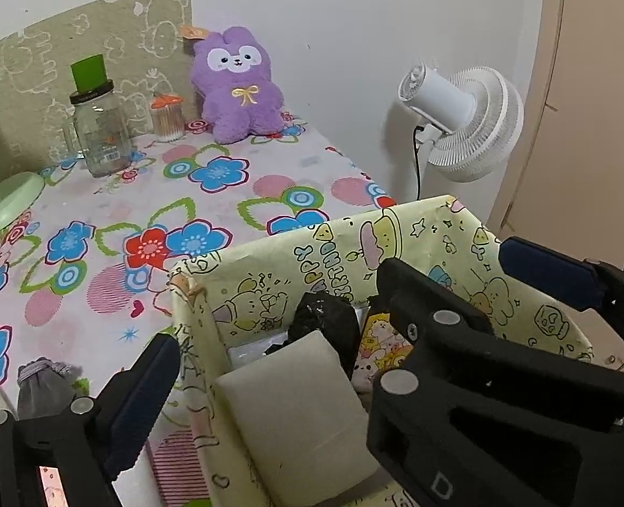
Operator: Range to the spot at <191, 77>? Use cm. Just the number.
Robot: 47.7
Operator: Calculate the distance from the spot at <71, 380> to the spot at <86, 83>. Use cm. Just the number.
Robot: 39.7
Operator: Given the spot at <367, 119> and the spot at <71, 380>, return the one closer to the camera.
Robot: spot at <71, 380>
